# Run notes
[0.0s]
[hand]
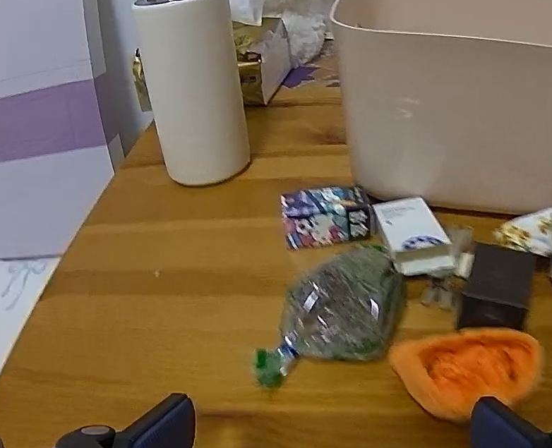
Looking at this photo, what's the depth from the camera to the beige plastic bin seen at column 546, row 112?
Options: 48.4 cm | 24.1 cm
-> 24.1 cm
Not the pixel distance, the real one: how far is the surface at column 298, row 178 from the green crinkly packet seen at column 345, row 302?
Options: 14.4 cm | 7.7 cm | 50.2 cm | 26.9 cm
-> 14.4 cm
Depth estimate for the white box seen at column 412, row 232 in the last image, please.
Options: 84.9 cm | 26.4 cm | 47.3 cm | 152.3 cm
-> 26.4 cm
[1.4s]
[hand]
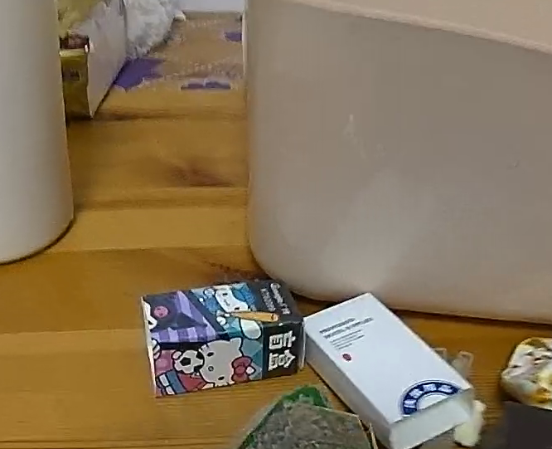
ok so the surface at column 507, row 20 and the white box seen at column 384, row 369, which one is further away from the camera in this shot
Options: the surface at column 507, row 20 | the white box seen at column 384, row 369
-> the surface at column 507, row 20
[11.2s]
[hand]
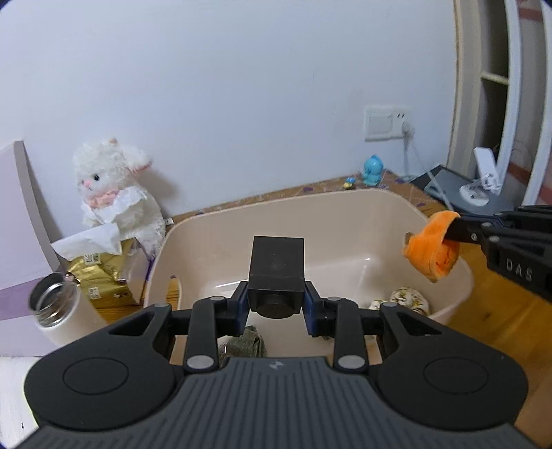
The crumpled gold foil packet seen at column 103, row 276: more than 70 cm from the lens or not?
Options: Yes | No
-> No
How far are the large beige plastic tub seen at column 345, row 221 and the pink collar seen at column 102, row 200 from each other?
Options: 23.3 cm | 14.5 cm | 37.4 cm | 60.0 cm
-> 37.4 cm
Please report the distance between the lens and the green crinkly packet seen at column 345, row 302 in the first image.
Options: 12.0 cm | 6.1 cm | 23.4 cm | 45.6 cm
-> 23.4 cm
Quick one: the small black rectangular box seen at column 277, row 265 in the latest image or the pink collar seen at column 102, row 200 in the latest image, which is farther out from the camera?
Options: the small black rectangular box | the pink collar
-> the pink collar
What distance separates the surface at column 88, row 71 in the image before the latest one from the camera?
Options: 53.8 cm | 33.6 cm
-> 33.6 cm
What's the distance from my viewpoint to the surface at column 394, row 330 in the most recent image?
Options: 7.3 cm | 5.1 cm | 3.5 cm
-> 7.3 cm
